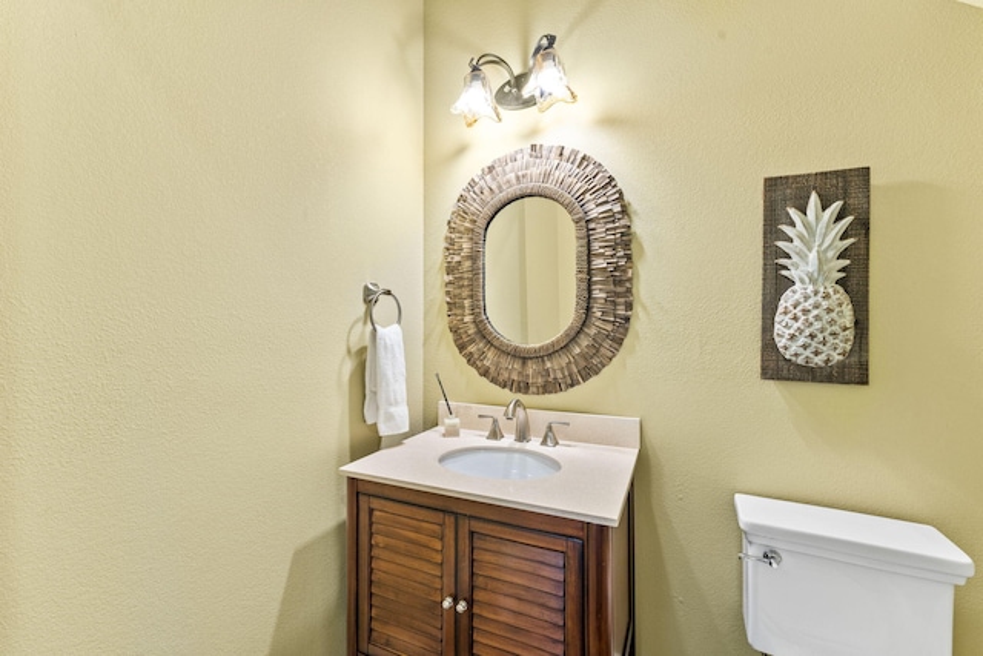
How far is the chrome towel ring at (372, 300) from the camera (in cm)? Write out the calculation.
Edges: (374, 282), (374, 329)
Physical span ≈ 16.7 cm
Span in pixels = 329 - 282 = 47 px
Focal length ≈ 430 px
Distance = focal length × physical span / span in pixels = 430 × 16.7 / 47 = 152.8 cm
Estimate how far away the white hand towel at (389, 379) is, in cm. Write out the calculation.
Edges: (380, 326), (388, 436)
Physical span ≈ 38.1 cm
Span in pixels = √((388 - 380)² + (436 - 326)²) = 110 px
Distance = focal length × physical span / span in pixels = 430 × 38.1 / 110 = 148.9 cm
